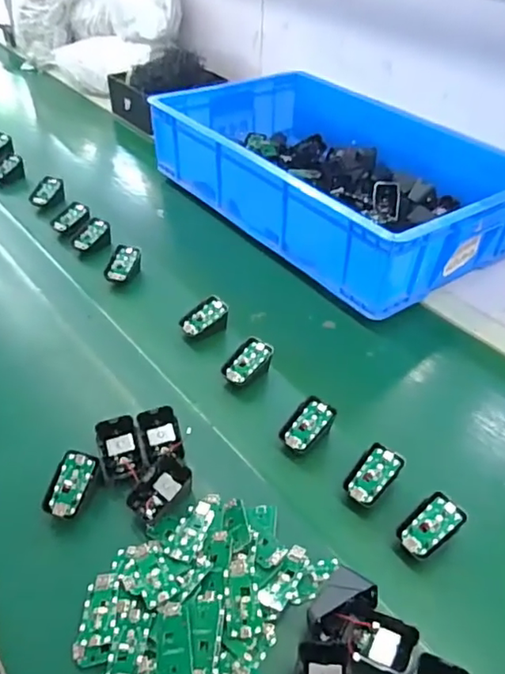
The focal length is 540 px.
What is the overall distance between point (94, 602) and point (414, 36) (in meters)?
1.08

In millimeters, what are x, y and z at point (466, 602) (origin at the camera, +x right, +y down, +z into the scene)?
(279, 346, 680)

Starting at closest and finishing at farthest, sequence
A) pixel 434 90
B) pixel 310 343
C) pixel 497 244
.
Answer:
pixel 310 343 → pixel 497 244 → pixel 434 90

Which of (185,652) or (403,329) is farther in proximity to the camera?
(403,329)

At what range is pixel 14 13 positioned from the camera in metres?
1.73

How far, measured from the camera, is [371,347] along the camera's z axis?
2.567ft

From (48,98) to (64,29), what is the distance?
216mm

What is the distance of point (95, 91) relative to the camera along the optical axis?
1538mm

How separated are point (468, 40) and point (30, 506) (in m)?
1.02

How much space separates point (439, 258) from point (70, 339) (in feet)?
1.80

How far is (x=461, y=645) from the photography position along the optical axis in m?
0.67

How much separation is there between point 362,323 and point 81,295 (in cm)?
44.0

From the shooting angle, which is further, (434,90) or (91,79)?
(91,79)

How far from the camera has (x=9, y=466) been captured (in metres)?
0.61

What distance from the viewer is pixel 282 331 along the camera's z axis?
0.80 metres

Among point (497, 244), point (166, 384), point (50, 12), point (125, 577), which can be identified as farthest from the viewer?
point (50, 12)

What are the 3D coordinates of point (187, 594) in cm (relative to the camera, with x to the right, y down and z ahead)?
(-6.0, 24.0, 49.2)

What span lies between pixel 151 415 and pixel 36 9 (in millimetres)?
1553

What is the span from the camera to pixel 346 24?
1125 millimetres

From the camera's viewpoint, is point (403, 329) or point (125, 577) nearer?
point (125, 577)

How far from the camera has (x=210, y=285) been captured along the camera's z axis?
2.975 ft

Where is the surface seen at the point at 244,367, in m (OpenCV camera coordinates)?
(-0.010, 0.041, 0.710)

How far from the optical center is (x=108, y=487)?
1.933 feet
